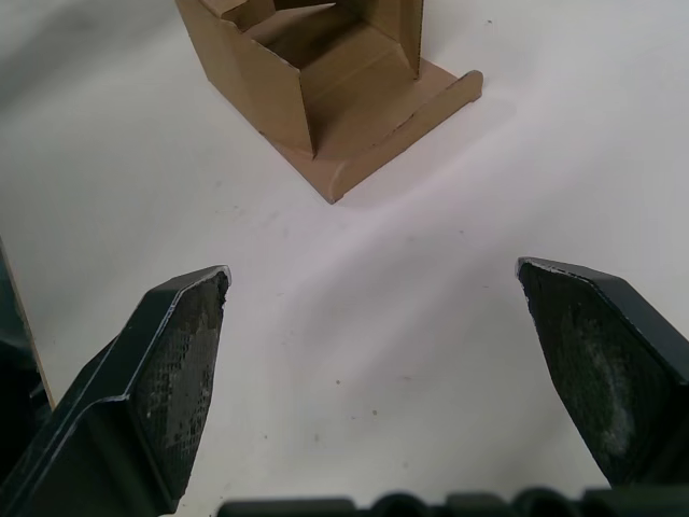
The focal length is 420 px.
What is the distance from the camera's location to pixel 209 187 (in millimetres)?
208

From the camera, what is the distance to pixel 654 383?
61 millimetres

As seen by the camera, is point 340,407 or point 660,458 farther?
point 340,407

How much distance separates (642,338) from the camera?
64mm

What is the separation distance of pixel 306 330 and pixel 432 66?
0.511 feet

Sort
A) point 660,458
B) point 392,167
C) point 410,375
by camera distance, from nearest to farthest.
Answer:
point 660,458 → point 410,375 → point 392,167

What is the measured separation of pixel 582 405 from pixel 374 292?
0.093 meters

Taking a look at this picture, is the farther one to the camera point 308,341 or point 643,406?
point 308,341

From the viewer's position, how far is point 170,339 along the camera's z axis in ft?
0.226

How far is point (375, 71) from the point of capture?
0.229m

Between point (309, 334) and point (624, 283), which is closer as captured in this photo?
point (624, 283)

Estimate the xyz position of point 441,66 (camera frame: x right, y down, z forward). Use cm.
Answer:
(5.2, -10.2, 22.6)

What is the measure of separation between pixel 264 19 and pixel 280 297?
0.611ft

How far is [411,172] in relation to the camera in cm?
19.3

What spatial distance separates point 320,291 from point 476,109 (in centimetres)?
11.9

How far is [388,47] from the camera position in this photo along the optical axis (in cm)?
23.6

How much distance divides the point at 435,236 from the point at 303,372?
75 mm

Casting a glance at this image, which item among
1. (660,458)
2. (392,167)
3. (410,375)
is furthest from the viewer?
(392,167)

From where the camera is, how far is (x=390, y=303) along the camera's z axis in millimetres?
160

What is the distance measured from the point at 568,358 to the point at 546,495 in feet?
0.122

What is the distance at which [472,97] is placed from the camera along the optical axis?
0.680ft

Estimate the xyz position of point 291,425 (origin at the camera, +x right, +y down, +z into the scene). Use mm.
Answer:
(-18, 57, 143)

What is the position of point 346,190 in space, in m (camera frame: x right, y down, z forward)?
(0.001, -0.030, 0.193)
